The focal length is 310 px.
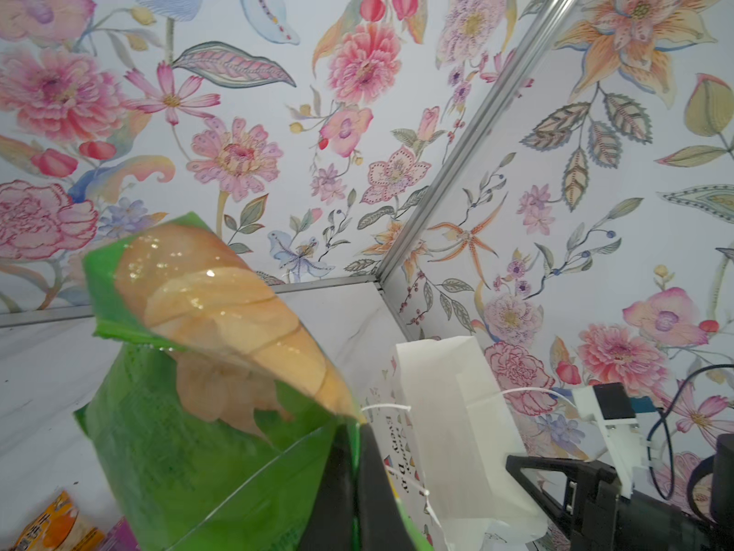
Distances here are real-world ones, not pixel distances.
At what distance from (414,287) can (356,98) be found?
1.685 feet

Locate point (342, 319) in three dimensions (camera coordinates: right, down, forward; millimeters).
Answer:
(-64, 103, 777)

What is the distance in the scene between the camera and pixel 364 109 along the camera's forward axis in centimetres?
55.6

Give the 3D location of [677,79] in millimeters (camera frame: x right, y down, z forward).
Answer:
(460, -272, 470)

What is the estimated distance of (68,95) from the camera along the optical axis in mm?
350

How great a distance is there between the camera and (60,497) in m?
0.367

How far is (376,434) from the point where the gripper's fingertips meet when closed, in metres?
0.372

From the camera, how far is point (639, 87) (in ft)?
1.649

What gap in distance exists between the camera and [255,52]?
1.354 feet

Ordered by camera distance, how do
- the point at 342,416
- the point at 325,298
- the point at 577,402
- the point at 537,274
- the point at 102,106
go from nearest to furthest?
the point at 342,416 < the point at 577,402 < the point at 102,106 < the point at 537,274 < the point at 325,298

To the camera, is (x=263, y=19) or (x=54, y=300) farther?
(x=54, y=300)

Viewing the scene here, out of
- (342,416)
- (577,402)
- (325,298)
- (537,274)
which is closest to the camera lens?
(342,416)

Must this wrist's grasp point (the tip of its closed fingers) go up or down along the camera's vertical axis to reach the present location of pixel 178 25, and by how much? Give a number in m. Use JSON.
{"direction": "up", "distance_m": 0.329}

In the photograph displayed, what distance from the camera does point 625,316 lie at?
1.779 feet

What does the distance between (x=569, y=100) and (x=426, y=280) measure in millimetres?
475

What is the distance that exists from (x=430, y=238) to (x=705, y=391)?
0.551m

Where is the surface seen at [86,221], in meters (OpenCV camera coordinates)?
(-0.435, -0.079, 0.458)

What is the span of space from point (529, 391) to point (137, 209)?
0.811 metres

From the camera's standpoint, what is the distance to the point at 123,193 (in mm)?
458

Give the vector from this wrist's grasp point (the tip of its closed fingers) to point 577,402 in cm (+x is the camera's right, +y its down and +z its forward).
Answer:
(22.3, 7.4, 23.9)

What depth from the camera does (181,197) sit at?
0.510 meters

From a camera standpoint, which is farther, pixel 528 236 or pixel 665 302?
pixel 528 236

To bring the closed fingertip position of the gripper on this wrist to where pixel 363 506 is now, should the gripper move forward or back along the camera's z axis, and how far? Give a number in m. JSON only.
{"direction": "back", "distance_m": 0.029}

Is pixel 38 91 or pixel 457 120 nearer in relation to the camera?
pixel 38 91

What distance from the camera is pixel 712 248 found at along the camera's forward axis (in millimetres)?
460

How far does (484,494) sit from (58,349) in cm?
64.5

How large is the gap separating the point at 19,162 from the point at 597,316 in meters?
0.898
